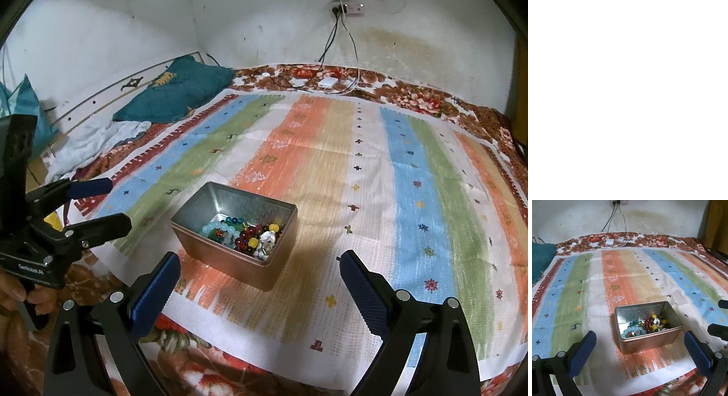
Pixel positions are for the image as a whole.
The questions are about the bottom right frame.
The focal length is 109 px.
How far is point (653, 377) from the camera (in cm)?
19.3
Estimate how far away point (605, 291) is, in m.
0.396
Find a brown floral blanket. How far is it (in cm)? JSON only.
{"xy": [656, 241], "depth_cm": 97.4}
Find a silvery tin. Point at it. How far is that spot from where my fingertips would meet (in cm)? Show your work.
Where the fingertips would meet: pixel (639, 330), depth ~ 13.1 cm
Silvery tin: pixel (648, 339), depth ~ 21.0 cm
Forward = object depth - fingertip depth = 21.0 - 13.1 = 7.9 cm
Right of the fingertips ~ 1.8 cm
Down from the fingertips ~ 3.9 cm
Distance = sqrt(forward**2 + right**2 + down**2) = sqrt(7.9**2 + 1.8**2 + 3.9**2) = 9.0 cm
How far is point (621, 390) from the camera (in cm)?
16.5
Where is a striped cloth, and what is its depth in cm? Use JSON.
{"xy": [575, 294], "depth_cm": 36.4}
